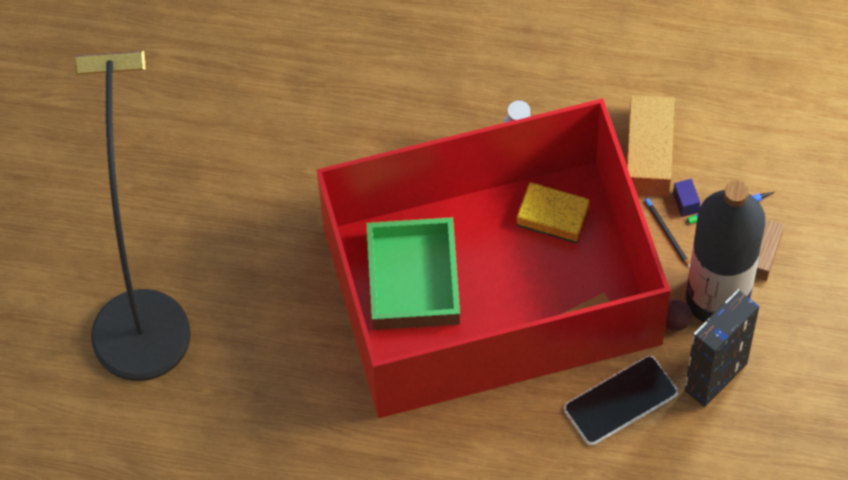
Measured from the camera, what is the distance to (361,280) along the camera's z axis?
364.5 cm

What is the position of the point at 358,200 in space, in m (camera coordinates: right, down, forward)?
(-0.090, -0.054, 3.632)

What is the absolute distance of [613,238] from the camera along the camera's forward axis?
3666mm

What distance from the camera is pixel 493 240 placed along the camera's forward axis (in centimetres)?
366.8

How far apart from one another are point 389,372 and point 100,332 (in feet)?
1.420

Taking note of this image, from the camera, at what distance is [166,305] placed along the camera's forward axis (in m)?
3.618

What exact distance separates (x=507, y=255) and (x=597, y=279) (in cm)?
12.9

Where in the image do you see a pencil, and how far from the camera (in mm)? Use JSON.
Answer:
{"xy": [667, 231], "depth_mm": 3664}

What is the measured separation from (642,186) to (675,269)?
12.6cm

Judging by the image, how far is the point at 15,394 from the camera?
3.582 m

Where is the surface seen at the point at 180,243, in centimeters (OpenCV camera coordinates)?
(-33.9, 0.5, 368.1)

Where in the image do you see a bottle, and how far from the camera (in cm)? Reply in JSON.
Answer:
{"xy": [724, 249], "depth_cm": 340.1}

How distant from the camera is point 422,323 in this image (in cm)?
360.1

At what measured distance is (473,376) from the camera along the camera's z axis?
3.516 meters

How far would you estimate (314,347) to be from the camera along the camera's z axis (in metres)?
3.604

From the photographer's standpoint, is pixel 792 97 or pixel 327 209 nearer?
pixel 327 209

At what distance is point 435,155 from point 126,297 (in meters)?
0.467

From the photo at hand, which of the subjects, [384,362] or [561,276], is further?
[561,276]
